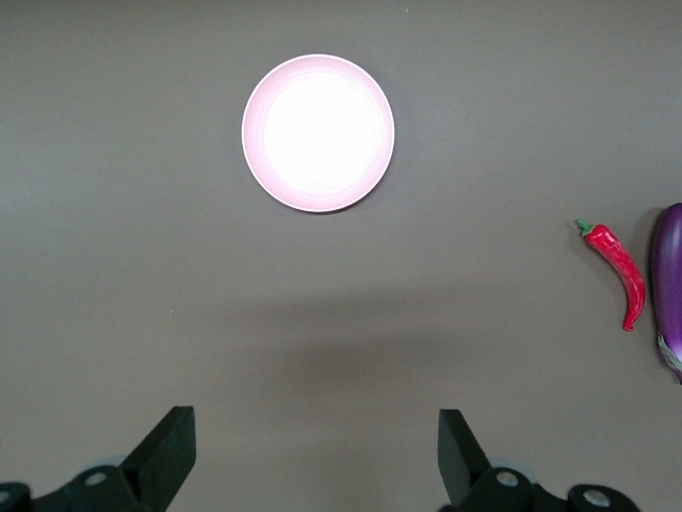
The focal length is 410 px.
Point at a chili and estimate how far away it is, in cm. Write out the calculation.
Position in the image: (631, 274)
Endpoints: (597, 224), (639, 316)
Size in the image = sqrt((639 - 597)^2 + (316 - 224)^2) = 101 px
Physical size ≈ 14.1 cm
Depth = focal length * physical size / size in the image = 410 * 14.1 / 101 = 57.2 cm
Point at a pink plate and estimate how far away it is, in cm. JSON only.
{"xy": [317, 131], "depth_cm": 54.3}
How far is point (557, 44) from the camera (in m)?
0.53
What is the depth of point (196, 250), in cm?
57.6
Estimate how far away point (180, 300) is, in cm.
58.6
